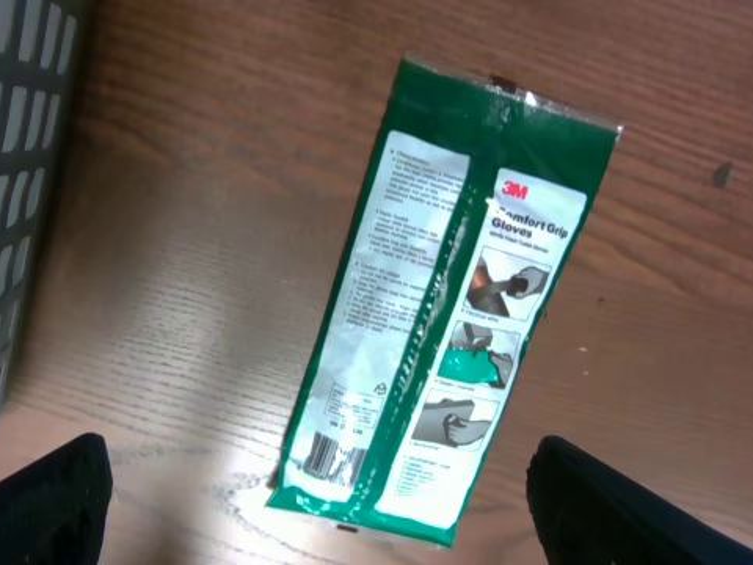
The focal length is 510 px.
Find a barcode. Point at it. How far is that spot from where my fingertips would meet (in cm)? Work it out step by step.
Where the fingertips would meet: pixel (310, 463), depth: about 9.5 cm
Barcode: pixel (331, 463), depth: about 34.1 cm
Ahead = object depth - fingertip depth = 34.1 - 9.5 = 24.6 cm
Right of the fingertips: about 1.2 cm
Down from the fingertips: about 8.7 cm
Straight-line distance = sqrt(ahead^2 + right^2 + down^2) = sqrt(24.6^2 + 1.2^2 + 8.7^2) = 26.1 cm
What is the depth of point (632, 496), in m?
0.069
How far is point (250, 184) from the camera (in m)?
0.308
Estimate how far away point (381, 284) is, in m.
0.314
